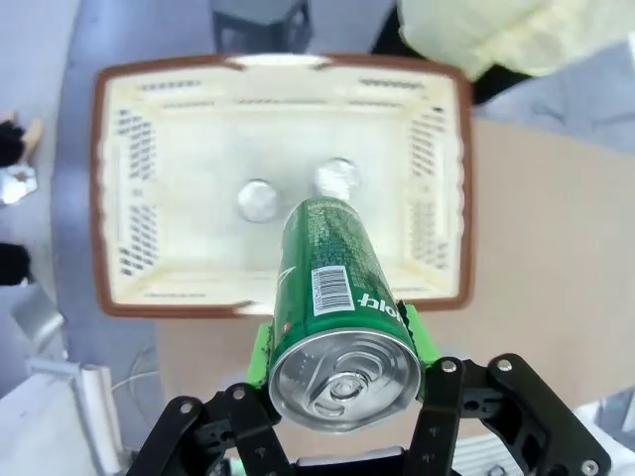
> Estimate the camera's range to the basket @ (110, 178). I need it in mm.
322 mm.
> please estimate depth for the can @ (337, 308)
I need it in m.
0.114 m.
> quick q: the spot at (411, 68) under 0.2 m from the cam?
No.
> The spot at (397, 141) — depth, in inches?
20.6 in.
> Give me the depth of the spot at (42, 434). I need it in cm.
103.8 cm.
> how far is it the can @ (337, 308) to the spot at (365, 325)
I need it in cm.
1.2 cm.
